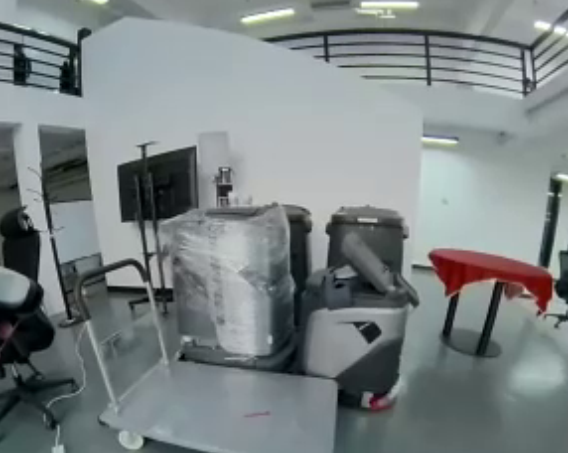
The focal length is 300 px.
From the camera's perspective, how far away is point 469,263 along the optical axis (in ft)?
6.753

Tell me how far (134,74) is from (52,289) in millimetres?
2811

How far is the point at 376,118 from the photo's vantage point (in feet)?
9.721

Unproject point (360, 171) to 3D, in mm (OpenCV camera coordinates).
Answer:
(727, -540, 3027)

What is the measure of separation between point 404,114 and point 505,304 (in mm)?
2998

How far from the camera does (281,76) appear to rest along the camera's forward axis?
3.152 meters

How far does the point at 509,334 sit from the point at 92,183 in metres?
5.405

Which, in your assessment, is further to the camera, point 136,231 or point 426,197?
point 426,197

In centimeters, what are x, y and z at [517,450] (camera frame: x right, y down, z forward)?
(130.3, 102.9, 108.7)

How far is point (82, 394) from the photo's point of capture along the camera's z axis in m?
1.462

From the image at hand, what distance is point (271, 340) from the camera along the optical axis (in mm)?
1637

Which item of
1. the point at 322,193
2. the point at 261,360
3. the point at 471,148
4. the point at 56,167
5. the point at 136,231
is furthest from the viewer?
the point at 56,167

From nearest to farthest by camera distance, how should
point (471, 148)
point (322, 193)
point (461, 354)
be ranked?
1. point (461, 354)
2. point (322, 193)
3. point (471, 148)

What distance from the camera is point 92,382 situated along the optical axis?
1.615 meters

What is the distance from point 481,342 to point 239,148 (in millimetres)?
2942

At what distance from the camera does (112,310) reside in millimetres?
3151

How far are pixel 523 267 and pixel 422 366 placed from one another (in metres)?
1.158

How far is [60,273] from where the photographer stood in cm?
273.3

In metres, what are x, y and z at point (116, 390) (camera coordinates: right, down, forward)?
(-0.832, 0.750, 1.170)

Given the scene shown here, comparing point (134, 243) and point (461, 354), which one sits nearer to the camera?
point (461, 354)

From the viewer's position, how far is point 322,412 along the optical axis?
3.861ft

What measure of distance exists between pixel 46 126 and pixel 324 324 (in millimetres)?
4045

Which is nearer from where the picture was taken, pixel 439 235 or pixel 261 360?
pixel 261 360
